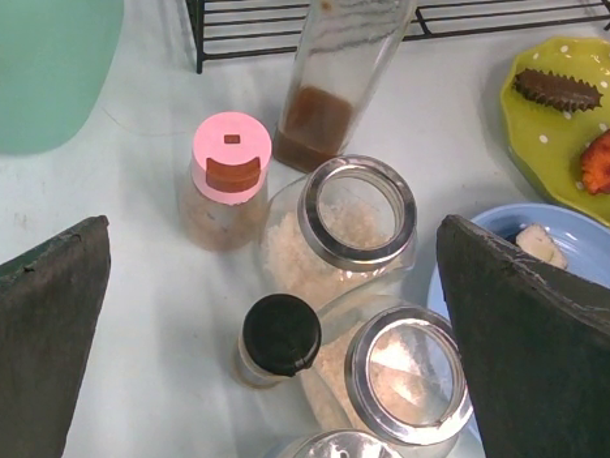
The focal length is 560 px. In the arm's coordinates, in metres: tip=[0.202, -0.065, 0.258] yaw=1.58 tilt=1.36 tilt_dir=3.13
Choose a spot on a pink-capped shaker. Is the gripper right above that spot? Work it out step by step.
Pink-capped shaker: pixel (230, 172)
Spot straight below the gripper: (235, 346)
Offset right in the image: about -0.008 m
Offset up in the image: about 0.092 m
Image right, in the arm's axes = (cos(yaw), sin(yaw)) = (cos(1.58), sin(1.58)) = (-0.009, 1.000)
Image up, in the arm's axes = (-sin(yaw), cos(yaw)) = (-1.000, -0.009)
Move = offset right * image right + offset up * image up = -0.008 * (-0.009, 1.000) + 0.092 * (-1.000, -0.009) = (-0.092, -0.009) m
Goal = tip + move = (0.202, -0.065) + (-0.092, -0.009) = (0.110, -0.074) m
Distance to move = sqrt((-0.092)^2 + (-0.009)^2) = 0.092 m
Lined up (within 0.02 m)? 0.092 >= 0.02, so no
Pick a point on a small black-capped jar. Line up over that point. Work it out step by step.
Small black-capped jar: pixel (278, 335)
Spot straight below the gripper: (235, 346)
Offset right in the image: about 0.020 m
Offset up in the image: about 0.002 m
Image right, in the arm's axes = (cos(yaw), sin(yaw)) = (cos(1.58), sin(1.58)) = (-0.009, 1.000)
Image up, in the arm's axes = (-sin(yaw), cos(yaw)) = (-1.000, -0.009)
Move = offset right * image right + offset up * image up = 0.020 * (-0.009, 1.000) + 0.002 * (-1.000, -0.009) = (-0.002, 0.020) m
Goal = tip + move = (0.202, -0.065) + (-0.002, 0.020) = (0.200, -0.045) m
Distance to move = sqrt((-0.002)^2 + 0.020^2) = 0.02010 m
Lined up already (within 0.02 m)? 0.02010 >= 0.02, so no
